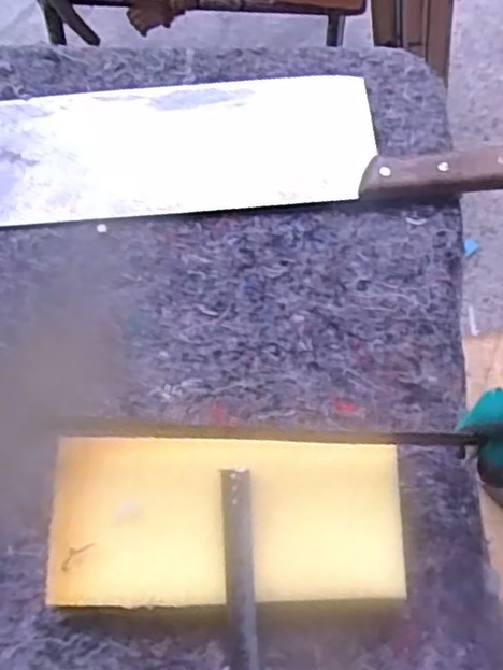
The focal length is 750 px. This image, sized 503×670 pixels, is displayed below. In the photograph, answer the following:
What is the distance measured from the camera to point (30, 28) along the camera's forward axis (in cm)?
128.9

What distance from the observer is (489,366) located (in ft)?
3.857

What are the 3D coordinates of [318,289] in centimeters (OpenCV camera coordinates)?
(4.6, -3.1, 50.9)

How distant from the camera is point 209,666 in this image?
1.444 ft

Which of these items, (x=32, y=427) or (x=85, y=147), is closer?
(x=32, y=427)

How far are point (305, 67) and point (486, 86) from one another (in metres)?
0.846

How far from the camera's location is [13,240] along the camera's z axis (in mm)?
519

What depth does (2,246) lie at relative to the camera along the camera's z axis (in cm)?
51.7

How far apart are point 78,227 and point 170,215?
6.4 cm

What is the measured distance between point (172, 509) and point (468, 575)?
187 mm

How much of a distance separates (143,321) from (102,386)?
51mm

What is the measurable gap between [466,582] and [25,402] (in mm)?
297

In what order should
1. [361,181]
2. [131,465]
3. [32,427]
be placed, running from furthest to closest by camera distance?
[361,181] > [32,427] > [131,465]

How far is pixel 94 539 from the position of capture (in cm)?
42.1

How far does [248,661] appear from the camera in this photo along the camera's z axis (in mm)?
397

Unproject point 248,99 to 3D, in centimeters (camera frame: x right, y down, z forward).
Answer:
(-0.2, -17.6, 55.2)

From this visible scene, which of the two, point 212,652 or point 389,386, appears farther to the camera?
point 389,386

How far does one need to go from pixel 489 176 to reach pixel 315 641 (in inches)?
12.93

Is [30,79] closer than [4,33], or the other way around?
[30,79]

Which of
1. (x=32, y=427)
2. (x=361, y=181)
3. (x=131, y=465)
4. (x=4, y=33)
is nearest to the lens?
(x=131, y=465)

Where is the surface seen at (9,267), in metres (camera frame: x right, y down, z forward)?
(-0.164, -0.046, 0.512)

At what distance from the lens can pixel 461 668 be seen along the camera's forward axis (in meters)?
0.441

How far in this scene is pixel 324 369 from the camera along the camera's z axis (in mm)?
493
